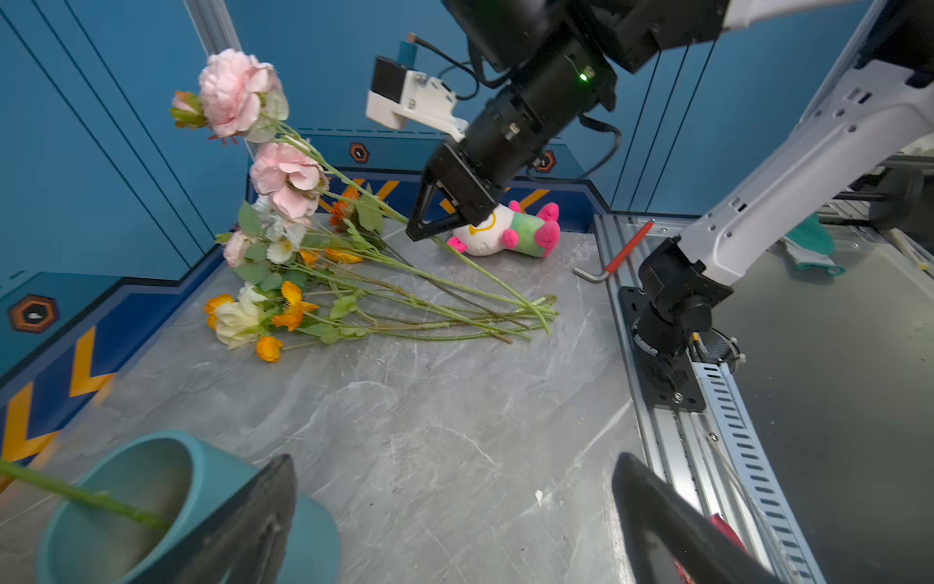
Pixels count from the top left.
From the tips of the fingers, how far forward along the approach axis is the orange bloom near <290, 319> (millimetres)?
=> approximately 331 mm
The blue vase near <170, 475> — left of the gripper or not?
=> yes
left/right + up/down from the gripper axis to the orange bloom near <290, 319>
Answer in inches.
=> 8.9 in left and 6.2 in down
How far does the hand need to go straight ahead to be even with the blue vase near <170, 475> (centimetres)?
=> approximately 7.3 cm
